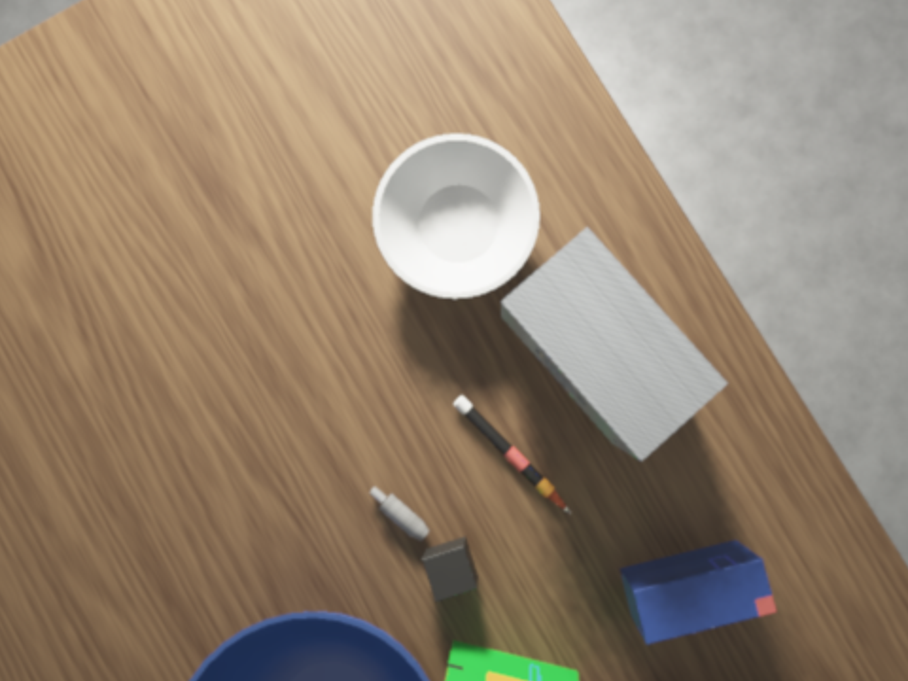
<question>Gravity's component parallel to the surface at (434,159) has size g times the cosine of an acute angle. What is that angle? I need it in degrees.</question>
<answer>40</answer>
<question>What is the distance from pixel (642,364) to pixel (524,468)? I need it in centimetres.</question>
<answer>12</answer>
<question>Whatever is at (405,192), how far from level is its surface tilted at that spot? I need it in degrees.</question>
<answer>49</answer>
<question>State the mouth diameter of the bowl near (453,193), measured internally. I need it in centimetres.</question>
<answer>9</answer>
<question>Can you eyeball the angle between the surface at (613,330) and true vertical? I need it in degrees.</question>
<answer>90</answer>
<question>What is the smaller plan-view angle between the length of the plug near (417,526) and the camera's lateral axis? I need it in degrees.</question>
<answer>40</answer>
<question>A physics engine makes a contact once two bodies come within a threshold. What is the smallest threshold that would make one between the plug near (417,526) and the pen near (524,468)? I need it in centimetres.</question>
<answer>6</answer>
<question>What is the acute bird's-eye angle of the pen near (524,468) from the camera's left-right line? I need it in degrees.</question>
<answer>45</answer>
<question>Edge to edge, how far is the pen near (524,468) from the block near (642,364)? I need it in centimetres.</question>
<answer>5</answer>
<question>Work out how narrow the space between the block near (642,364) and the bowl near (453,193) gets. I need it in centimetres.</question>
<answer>1</answer>
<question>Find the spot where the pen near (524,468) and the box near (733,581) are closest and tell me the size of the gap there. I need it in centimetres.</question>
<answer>5</answer>
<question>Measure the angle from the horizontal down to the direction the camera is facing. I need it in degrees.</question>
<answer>86</answer>
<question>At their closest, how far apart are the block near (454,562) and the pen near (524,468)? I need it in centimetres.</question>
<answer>5</answer>
